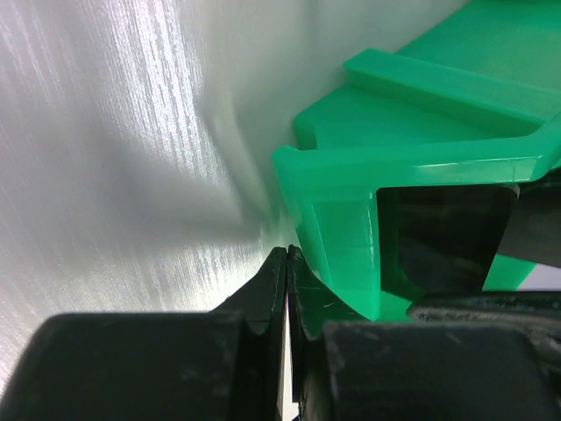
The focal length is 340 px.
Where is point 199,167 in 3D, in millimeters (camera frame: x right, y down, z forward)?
(-28, -15, 113)

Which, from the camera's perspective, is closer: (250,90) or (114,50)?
(114,50)

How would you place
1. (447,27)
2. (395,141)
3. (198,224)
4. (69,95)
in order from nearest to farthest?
1. (69,95)
2. (395,141)
3. (198,224)
4. (447,27)

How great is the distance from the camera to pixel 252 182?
0.431 feet

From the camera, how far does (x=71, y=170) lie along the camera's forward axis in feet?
0.292

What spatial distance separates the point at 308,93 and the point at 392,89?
0.030 m

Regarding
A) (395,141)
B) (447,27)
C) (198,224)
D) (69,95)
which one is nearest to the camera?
(69,95)

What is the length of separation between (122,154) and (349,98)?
0.264ft

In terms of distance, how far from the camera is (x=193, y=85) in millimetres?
98

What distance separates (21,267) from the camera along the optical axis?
0.303 feet

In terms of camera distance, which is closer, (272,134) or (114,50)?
(114,50)

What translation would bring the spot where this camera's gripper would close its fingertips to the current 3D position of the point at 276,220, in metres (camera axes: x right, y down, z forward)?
(-0.005, -0.015, 0.002)

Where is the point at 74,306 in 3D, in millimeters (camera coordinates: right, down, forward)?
(-67, 31, 108)

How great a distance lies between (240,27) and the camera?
0.099m

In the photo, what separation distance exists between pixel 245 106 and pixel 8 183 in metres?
0.068

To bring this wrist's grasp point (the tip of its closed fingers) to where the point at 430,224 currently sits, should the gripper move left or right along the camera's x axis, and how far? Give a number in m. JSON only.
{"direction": "right", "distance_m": 0.056}

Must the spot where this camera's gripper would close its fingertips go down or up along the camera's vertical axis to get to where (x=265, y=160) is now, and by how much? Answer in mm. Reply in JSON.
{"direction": "up", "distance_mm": 38}

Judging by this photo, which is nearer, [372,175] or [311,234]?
[372,175]

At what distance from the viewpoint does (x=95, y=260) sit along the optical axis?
0.346ft

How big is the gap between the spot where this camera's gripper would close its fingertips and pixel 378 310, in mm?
47

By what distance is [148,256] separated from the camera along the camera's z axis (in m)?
0.117

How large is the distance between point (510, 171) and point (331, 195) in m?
0.047

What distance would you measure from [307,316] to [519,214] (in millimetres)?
96

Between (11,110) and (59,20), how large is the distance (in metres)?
0.022

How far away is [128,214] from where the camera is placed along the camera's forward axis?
105 mm

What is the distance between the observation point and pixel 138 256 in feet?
0.377

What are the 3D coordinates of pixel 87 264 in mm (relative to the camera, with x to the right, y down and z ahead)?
(-61, 16, 104)
